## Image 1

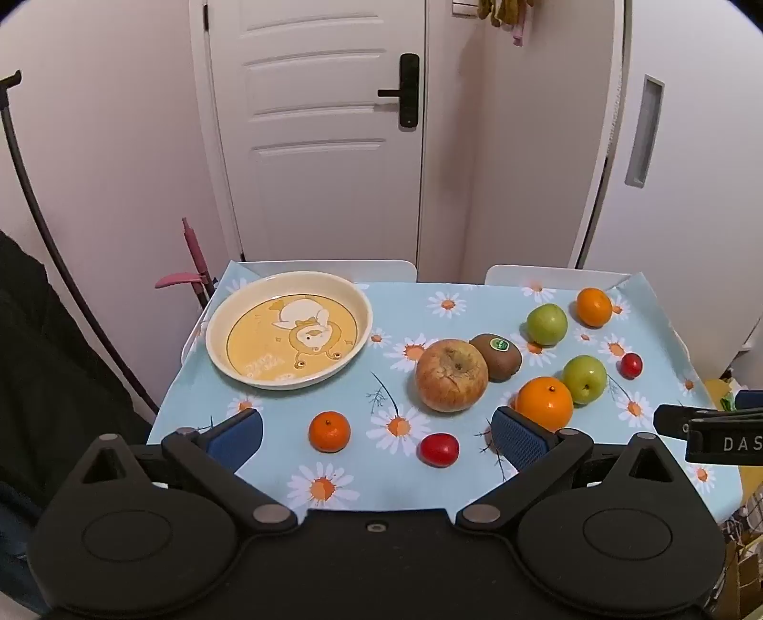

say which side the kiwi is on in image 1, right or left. right
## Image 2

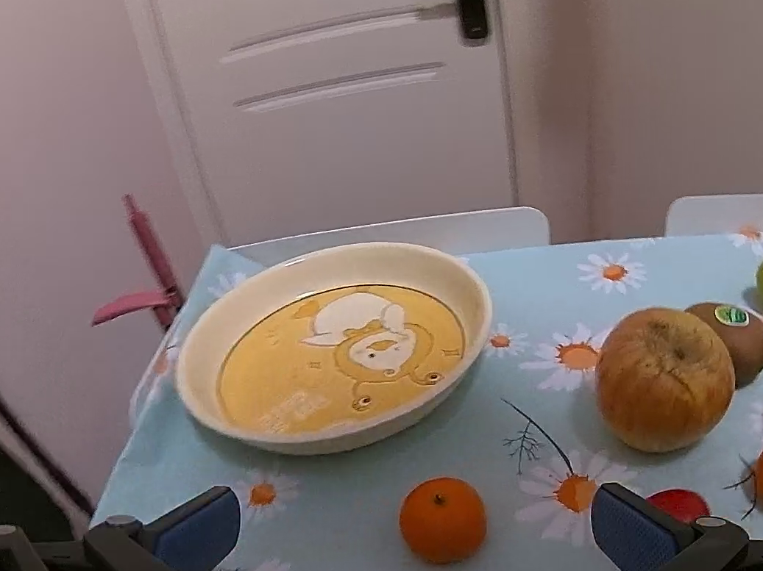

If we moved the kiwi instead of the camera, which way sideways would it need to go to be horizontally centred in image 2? left
